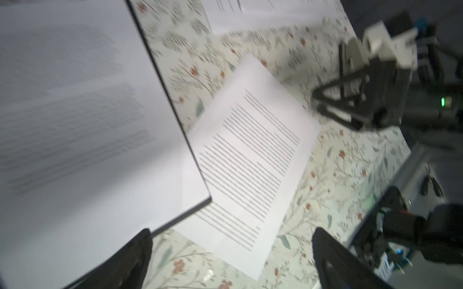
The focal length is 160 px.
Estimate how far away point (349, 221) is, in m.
0.338
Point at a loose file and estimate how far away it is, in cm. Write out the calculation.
Position in the image: (250, 154)
Edges: (204, 249), (277, 80)
Size in the image = sqrt((277 - 204)^2 + (249 - 80)^2) = 184 px
Physical size: about 30.0 cm
Distance from the camera = focal length * physical size / size in the image = 160 * 30.0 / 184 = 26.1 cm
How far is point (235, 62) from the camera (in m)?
0.291
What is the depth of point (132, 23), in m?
0.235
